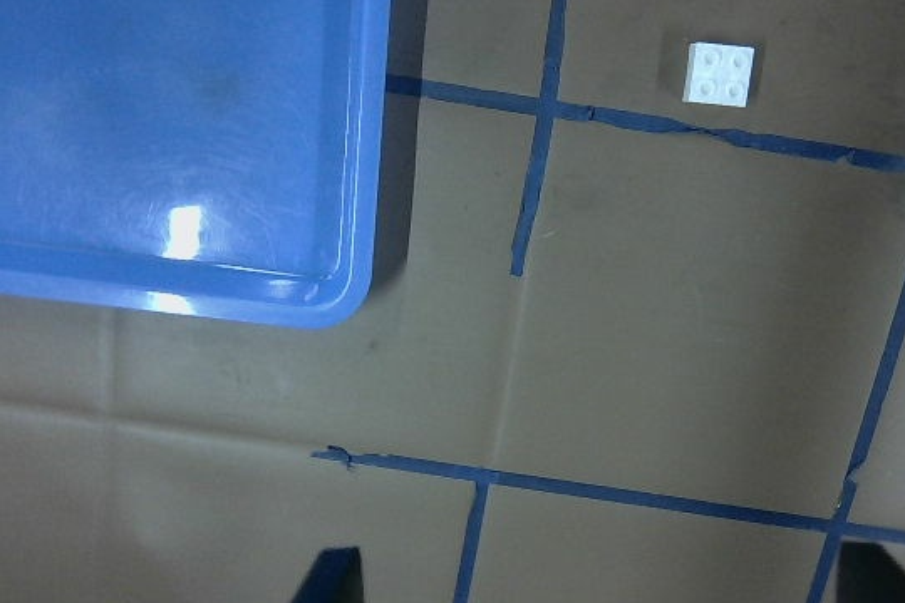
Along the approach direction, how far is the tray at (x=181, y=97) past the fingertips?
11.8 in
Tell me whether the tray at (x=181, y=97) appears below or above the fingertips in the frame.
above
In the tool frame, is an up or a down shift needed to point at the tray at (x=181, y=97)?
up
